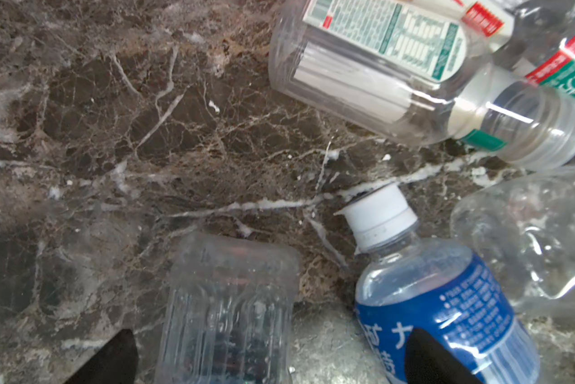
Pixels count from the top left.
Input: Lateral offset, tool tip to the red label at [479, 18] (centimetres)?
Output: 11.3 cm right
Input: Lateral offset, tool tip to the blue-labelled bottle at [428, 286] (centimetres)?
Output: 6.7 cm right
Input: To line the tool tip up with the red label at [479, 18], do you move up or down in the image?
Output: Up
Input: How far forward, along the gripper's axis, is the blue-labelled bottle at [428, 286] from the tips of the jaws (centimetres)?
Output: 3.0 cm
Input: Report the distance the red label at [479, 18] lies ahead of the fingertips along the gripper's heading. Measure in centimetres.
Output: 11.2 cm
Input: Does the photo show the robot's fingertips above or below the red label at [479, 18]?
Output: Below
